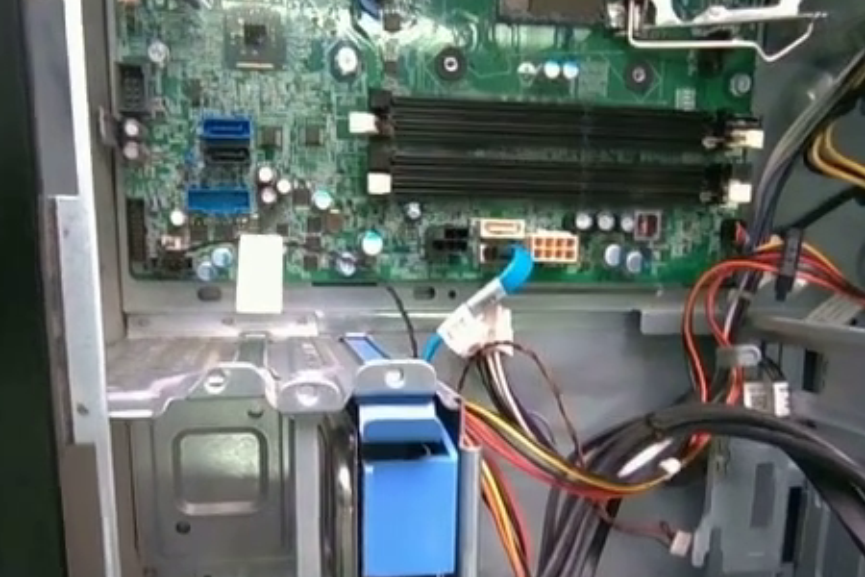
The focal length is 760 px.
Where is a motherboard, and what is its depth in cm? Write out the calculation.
Pixel: (406, 104)
Endpoints: (116, 109), (748, 109)
Apparent size = 748 - 116 = 632 px
Physical size: about 24.4 cm
Depth = focal length * physical size / apparent size = 760 * 24.4 / 632 = 29.3 cm
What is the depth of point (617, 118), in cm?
29.4
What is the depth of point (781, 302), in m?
0.295
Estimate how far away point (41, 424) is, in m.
0.134
